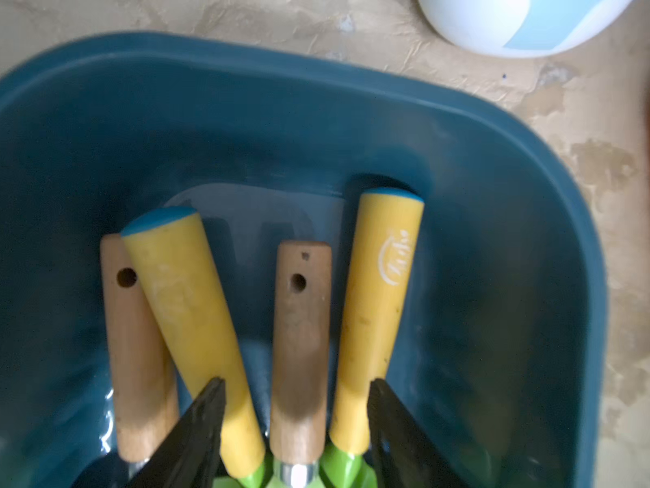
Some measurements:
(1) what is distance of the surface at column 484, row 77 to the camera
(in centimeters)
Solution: Approx. 13.7 centimeters.
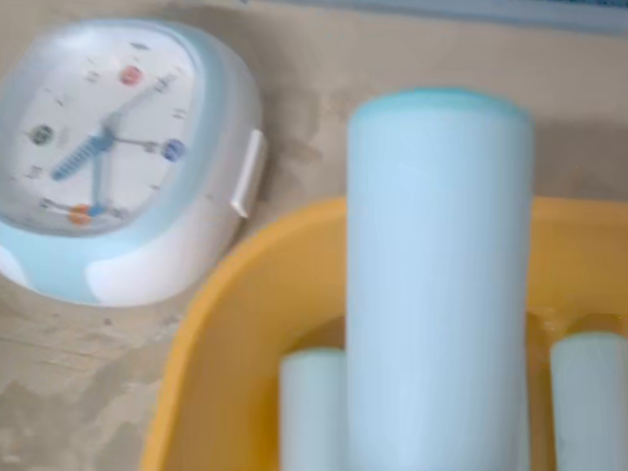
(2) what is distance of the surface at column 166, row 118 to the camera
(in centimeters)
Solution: Approx. 24.9 centimeters.
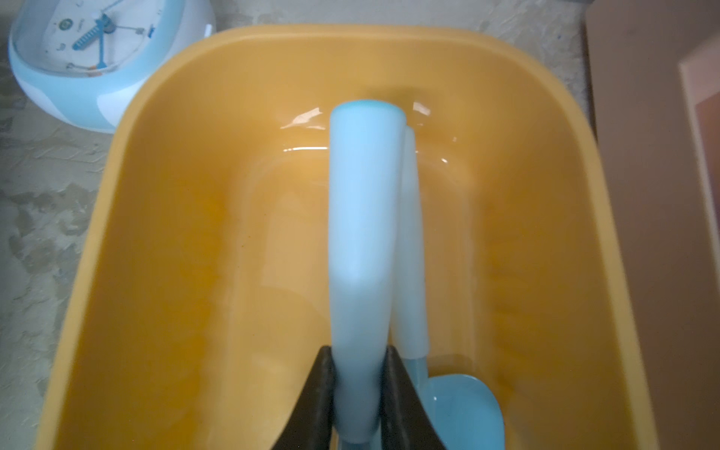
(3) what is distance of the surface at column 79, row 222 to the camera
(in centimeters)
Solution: Approx. 15.1 centimeters.
